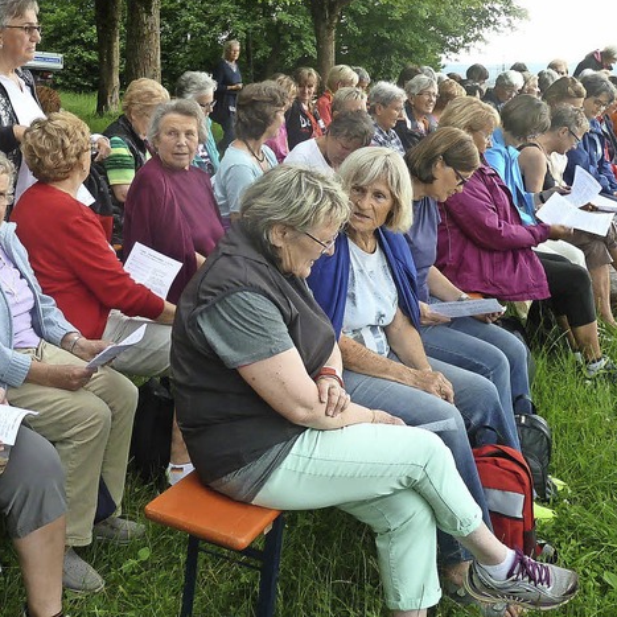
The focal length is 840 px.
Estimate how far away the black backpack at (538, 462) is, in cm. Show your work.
Edge pixels: (530, 413), (546, 501)
Physical span ≈ 38.7 cm
Apparent span = √((546 - 530)² + (501 - 413)²) = 89 px
Depth = focal length · physical span / apparent span = 840 · 38.7 / 89 = 365.3 cm
